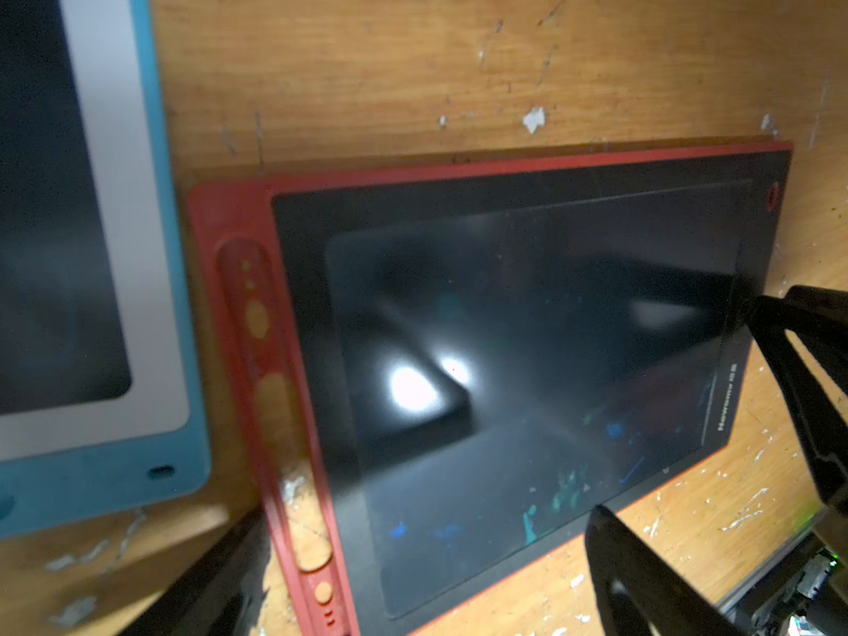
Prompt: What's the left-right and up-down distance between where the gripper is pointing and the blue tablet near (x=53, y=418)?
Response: 7.0 centimeters left, then 4.2 centimeters up.

